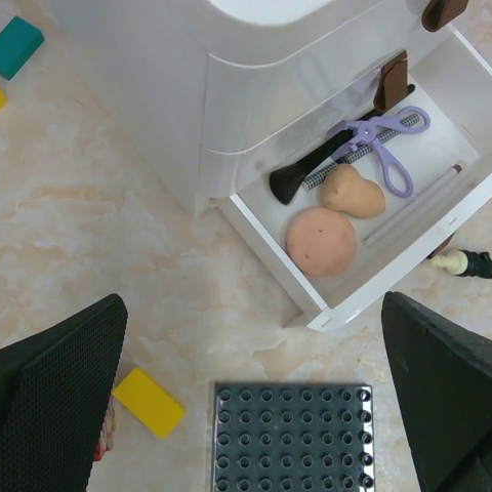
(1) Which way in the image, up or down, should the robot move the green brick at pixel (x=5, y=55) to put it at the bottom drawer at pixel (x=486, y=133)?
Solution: Down
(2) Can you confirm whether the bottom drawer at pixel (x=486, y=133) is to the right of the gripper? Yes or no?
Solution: Yes
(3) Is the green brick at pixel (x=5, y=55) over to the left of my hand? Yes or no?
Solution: Yes
